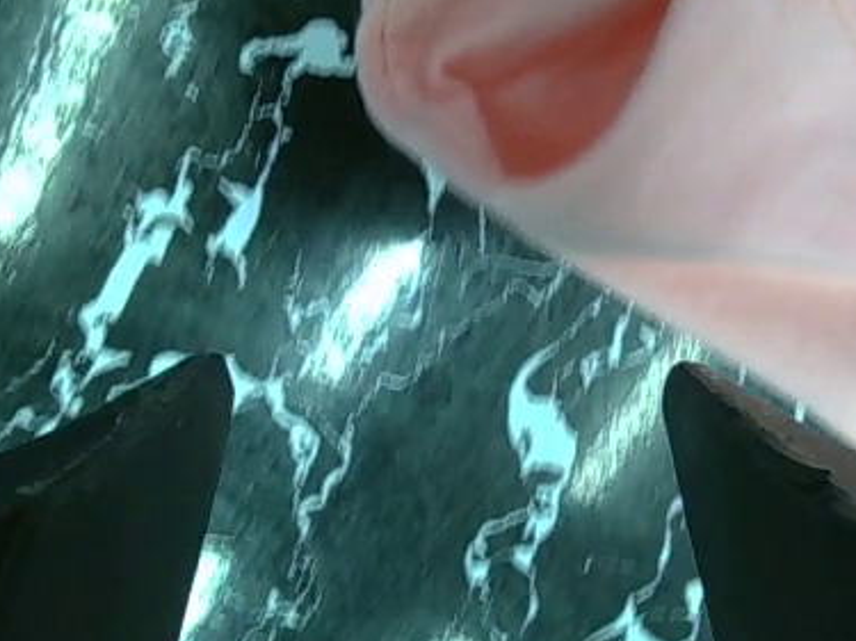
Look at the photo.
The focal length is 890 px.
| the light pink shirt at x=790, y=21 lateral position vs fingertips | 2.6 in to the right. |
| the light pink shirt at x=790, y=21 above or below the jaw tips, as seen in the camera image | Above. |
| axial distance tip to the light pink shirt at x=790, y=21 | 2.6 in. |
